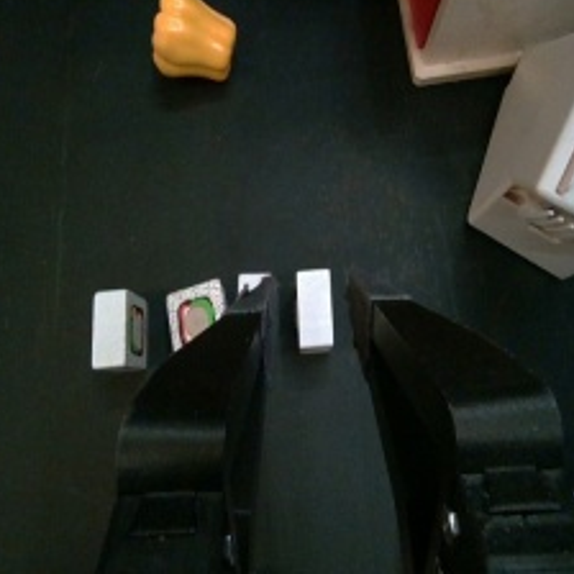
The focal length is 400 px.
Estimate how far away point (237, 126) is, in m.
0.318
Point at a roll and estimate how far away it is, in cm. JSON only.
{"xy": [193, 311], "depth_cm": 26.7}
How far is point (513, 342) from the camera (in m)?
0.279
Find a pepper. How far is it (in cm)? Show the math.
Pixel: (193, 34)
Opposite edges: (155, 26), (234, 38)
Apparent span = √((234 - 155)² + (38 - 26)²) = 80 px
Physical span ≈ 5.8 cm
Depth = focal length · physical span / apparent span = 400 · 5.8 / 80 = 29.0 cm
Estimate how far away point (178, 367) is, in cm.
8.7
